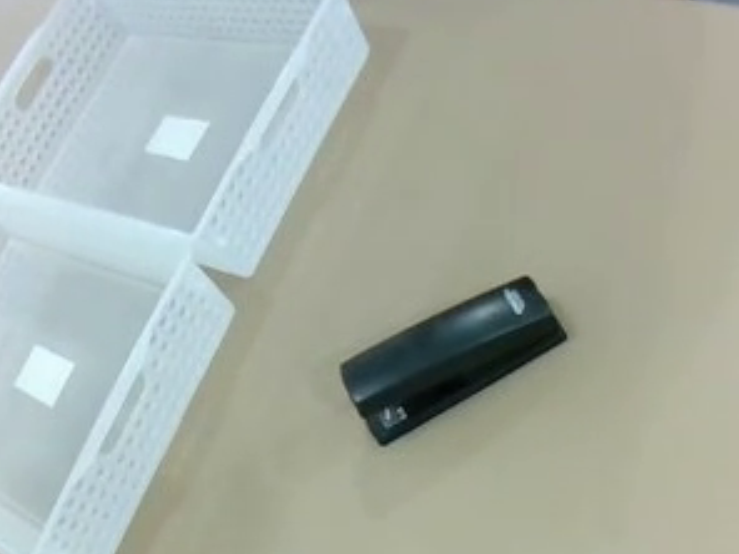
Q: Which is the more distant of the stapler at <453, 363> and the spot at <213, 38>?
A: spot at <213, 38>
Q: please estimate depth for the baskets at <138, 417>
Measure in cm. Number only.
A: 51.8
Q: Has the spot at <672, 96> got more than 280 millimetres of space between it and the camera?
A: yes
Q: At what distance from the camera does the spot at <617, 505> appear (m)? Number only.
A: 0.427
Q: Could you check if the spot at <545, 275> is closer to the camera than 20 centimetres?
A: no
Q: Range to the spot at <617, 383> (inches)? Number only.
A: 18.0
